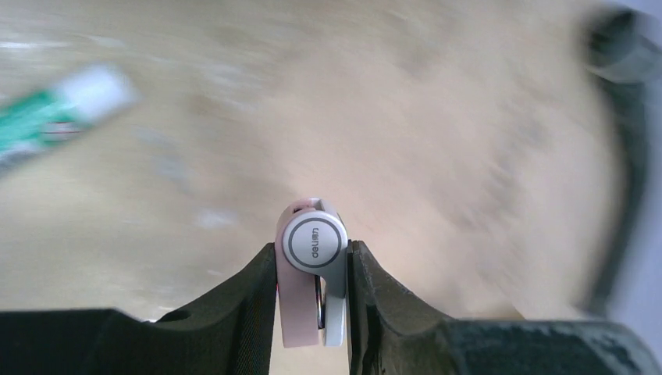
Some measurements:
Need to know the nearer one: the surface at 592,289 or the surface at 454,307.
The surface at 454,307

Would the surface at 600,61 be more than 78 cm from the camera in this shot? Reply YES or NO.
NO

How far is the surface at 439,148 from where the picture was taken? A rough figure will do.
31 cm

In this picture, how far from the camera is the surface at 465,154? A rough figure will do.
34 cm

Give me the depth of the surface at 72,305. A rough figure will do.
16 cm

